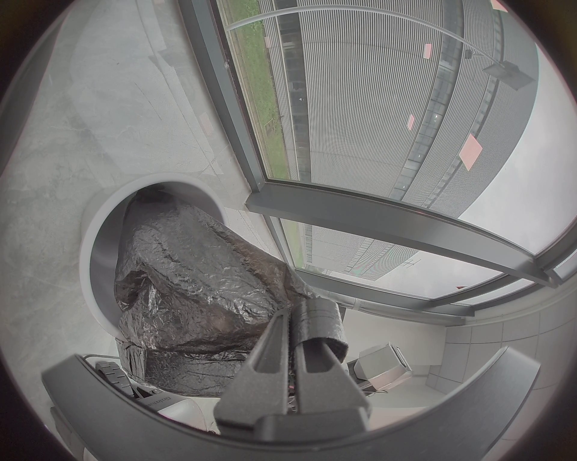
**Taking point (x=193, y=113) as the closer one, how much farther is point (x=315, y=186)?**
The difference in camera distance, point (x=315, y=186) minus point (x=193, y=113), is 33 cm.

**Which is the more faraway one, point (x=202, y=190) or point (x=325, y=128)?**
Looking at point (x=202, y=190) and point (x=325, y=128), the one further back is point (x=325, y=128).

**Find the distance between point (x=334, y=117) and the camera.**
The distance between the camera and point (x=334, y=117) comes out to 39 cm.

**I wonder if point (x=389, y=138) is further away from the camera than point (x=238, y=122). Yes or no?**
No.

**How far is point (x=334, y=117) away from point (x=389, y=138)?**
The distance of point (x=334, y=117) from point (x=389, y=138) is about 18 cm.

